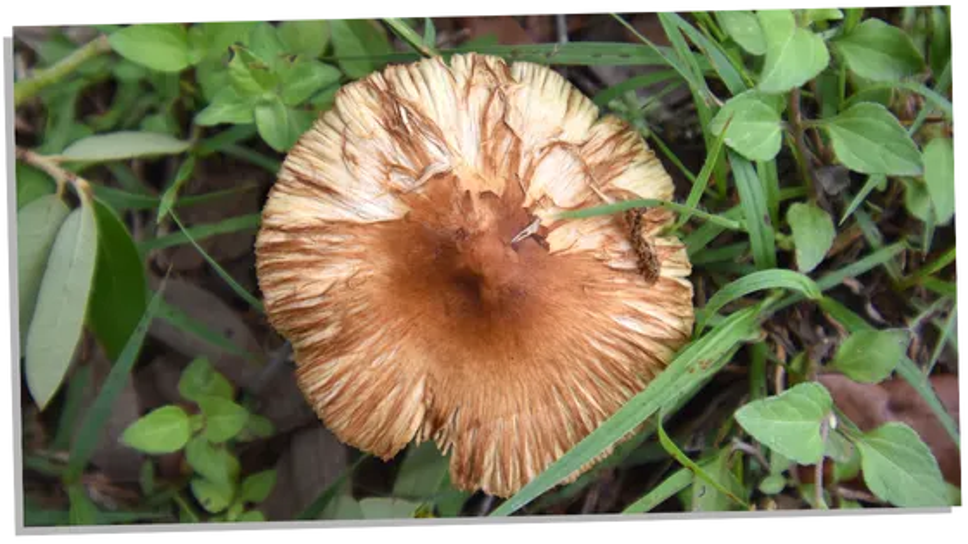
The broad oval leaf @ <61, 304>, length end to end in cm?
approx. 3.5 cm
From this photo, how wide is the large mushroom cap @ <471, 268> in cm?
approx. 6.8 cm
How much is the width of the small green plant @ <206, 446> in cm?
approx. 2.4 cm
